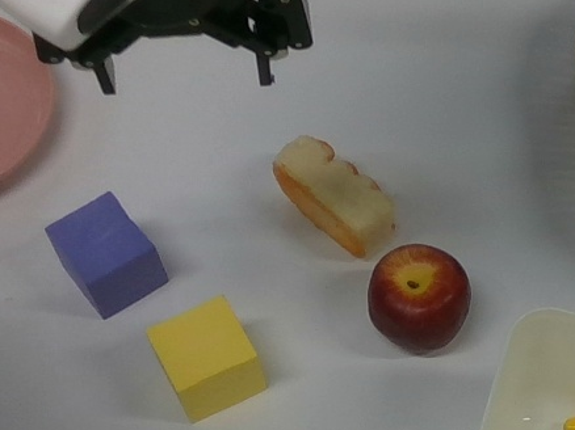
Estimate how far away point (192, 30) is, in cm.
63.0
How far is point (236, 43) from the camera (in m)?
0.652
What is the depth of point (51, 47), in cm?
64.1
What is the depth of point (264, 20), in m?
0.672
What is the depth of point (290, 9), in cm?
63.5
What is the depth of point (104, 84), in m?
0.690
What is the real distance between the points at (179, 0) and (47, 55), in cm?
12.0
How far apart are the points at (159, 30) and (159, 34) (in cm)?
0.4
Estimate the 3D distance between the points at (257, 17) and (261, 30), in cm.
1.0
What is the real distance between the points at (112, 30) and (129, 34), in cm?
1.0
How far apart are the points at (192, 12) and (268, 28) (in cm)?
8.9
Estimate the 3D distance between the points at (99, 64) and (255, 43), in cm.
9.1
